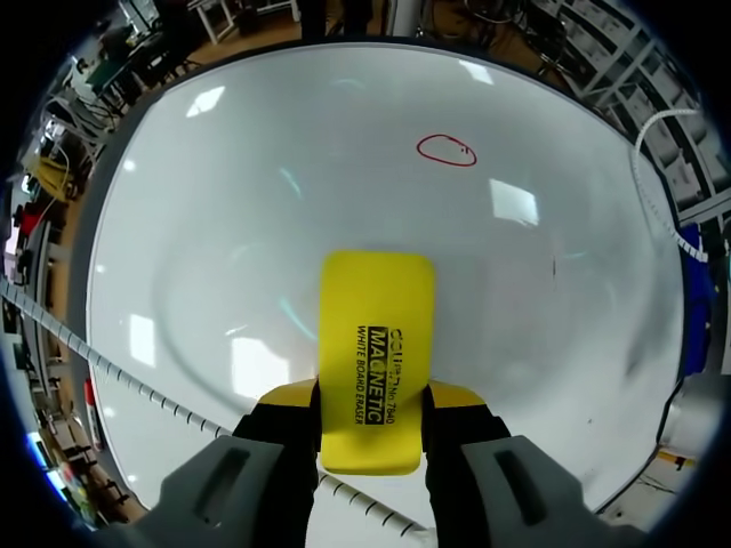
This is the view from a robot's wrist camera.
Does the camera see the spot at column 410, row 407 at a greater distance than the spot at column 458, row 370?

no

Does the camera see the spot at column 478, row 377 at a greater distance than the spot at column 367, row 275?

yes

Where along the depth axis is the whiteboard at column 229, row 206, counting from the camera?

13.5 cm

Estimate the camera's range to the spot at column 571, row 319.

12.6 cm

Where along the depth axis is the spot at column 205, row 433, counting from the camera?

11.2 cm

